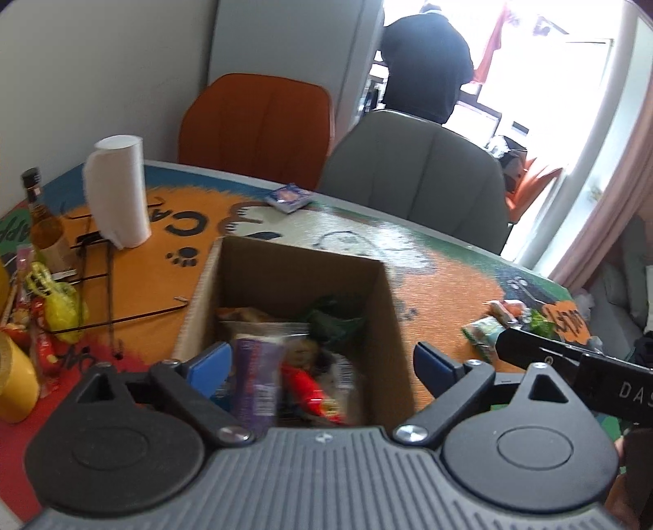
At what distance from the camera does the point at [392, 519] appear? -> Roughly 36 mm from the viewpoint.
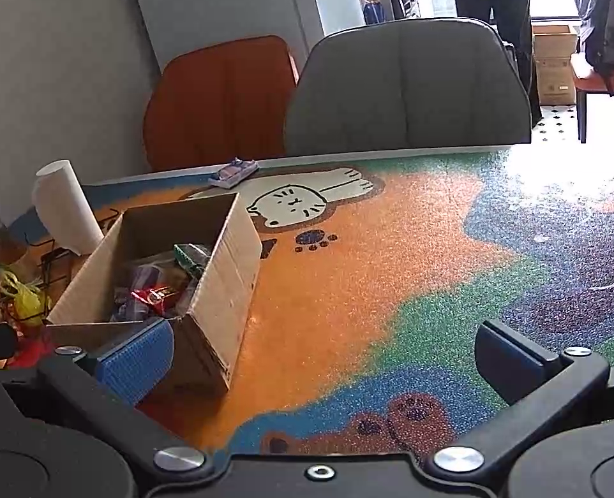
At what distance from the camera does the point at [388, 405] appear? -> Roughly 372 mm from the viewpoint.
